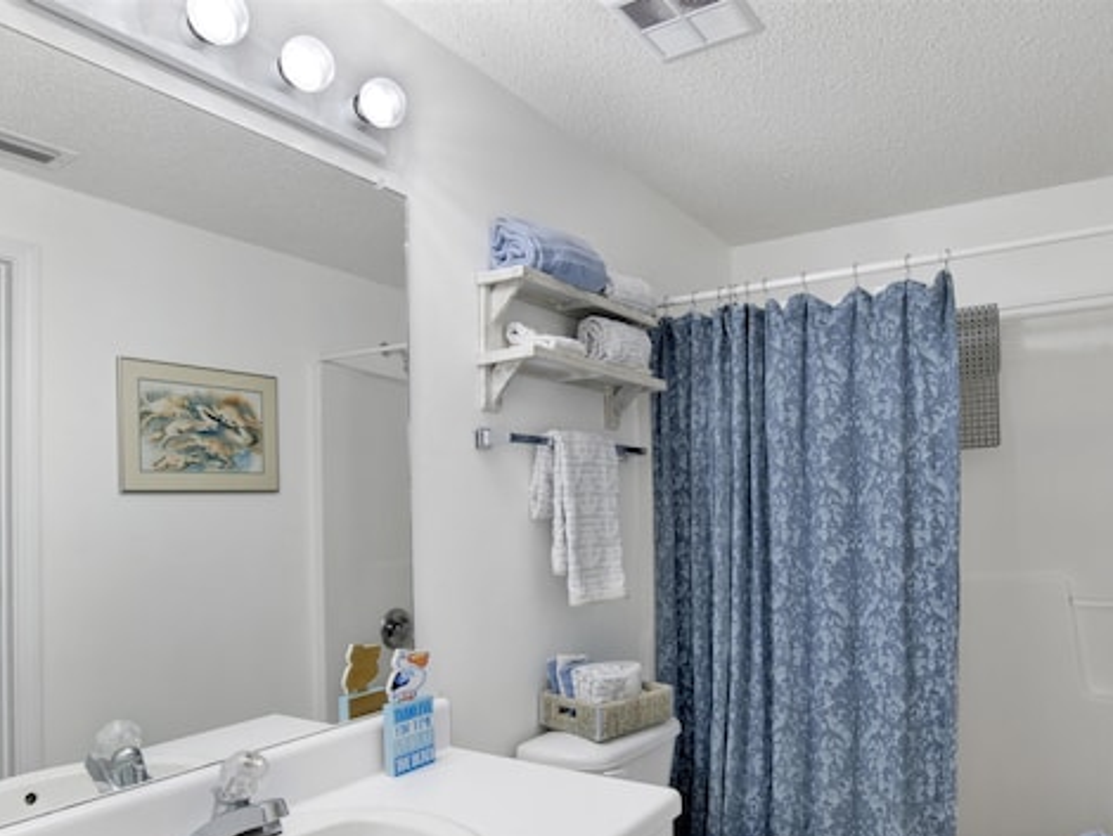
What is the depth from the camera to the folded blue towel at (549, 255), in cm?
185.9
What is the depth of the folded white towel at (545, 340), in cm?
185.0
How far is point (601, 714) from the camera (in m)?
1.984
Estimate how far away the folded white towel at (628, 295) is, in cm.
215.2
